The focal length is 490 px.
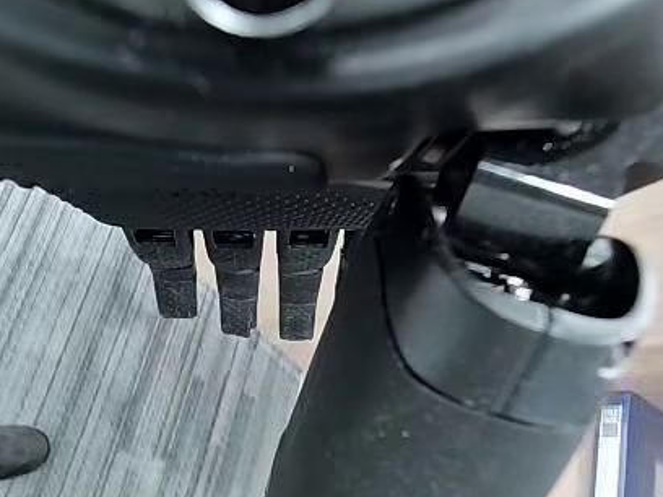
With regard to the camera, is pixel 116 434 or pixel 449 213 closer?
pixel 449 213

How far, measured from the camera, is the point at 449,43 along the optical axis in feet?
0.155

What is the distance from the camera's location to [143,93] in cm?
4.9

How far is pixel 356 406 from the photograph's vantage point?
0.057 m

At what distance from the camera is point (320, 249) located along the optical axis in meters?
0.136

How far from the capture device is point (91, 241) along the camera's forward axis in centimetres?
67.4

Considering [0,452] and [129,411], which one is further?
[129,411]

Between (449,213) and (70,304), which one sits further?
(70,304)

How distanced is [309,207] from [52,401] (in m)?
0.646

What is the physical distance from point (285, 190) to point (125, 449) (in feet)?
2.253

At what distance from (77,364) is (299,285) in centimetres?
58.3

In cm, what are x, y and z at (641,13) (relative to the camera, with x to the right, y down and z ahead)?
(2.6, -2.0, 4.8)

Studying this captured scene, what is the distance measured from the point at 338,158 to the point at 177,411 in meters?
0.711

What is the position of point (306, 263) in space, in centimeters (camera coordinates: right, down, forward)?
(-0.8, 0.5, 14.5)

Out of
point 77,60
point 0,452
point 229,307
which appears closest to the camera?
point 77,60

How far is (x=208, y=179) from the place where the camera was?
6.2 cm

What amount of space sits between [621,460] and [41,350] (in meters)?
0.690

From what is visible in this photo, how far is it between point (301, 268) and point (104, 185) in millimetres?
88

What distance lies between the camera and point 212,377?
28.80 inches

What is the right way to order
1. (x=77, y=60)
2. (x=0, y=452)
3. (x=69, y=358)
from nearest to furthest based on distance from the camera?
(x=77, y=60) < (x=0, y=452) < (x=69, y=358)

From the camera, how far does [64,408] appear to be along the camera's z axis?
1.951ft

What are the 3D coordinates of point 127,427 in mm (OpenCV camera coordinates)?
(-283, 248, 636)

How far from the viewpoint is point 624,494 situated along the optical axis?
1.677 feet
